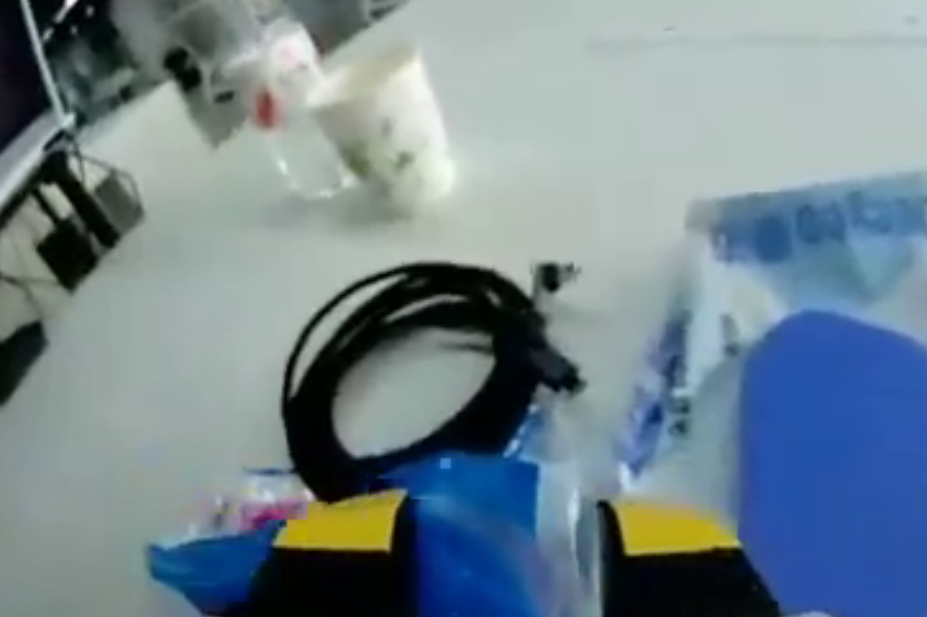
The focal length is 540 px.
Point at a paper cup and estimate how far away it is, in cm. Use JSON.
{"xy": [375, 106], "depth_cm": 25.2}
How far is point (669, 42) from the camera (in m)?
0.368
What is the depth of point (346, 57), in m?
0.674
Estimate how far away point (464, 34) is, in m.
0.555
